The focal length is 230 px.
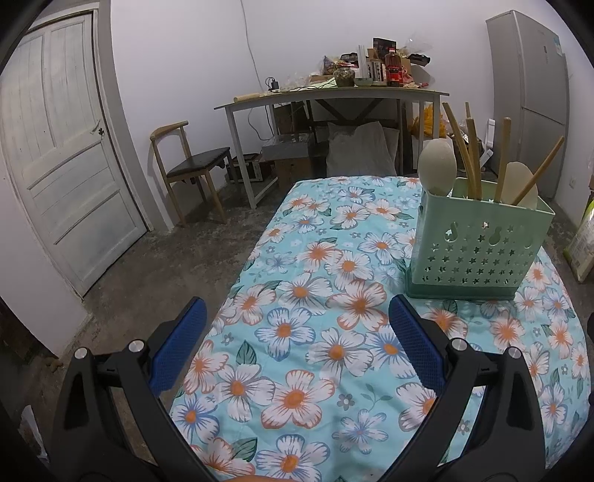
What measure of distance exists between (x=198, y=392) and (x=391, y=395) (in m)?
0.202

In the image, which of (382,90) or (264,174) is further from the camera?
(264,174)

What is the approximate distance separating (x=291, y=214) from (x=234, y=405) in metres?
0.359

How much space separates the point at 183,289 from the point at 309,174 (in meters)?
0.988

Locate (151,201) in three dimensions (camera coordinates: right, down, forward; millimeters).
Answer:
(-1036, -240, 1355)

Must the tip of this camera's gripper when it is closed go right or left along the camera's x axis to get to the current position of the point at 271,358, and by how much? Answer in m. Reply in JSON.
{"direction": "left", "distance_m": 0.028}

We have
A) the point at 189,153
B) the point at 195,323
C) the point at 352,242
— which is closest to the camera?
the point at 195,323

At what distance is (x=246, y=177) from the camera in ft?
4.629

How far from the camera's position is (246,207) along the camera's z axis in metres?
1.583

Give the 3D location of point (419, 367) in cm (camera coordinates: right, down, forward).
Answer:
(4.9, 5.3, 7.1)

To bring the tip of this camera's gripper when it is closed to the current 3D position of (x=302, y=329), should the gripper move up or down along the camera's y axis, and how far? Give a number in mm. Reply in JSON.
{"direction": "down", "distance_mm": 71}

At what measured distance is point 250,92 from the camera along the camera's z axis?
6.835 feet

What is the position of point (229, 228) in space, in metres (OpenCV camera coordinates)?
(-0.431, -0.048, 1.388)

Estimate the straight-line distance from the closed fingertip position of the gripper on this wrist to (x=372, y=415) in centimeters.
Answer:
14.9

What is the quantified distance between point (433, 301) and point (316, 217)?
258 mm

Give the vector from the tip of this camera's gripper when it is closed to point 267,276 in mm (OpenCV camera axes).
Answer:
(-44, 23, 191)

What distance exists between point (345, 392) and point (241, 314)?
6.22 inches

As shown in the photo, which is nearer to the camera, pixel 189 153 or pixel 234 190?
pixel 189 153

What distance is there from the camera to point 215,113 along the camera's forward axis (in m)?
1.701

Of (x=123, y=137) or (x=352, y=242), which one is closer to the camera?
(x=352, y=242)

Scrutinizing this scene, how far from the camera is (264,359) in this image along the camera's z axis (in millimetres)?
219

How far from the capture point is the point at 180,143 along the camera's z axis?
1429 mm

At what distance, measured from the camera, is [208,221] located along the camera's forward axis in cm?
150.3

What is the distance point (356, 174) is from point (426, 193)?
137.9 centimetres

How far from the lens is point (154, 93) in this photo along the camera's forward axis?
1.093 metres

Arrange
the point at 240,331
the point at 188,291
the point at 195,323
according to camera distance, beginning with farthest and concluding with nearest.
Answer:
the point at 188,291
the point at 240,331
the point at 195,323

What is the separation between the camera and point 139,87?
96.9 centimetres
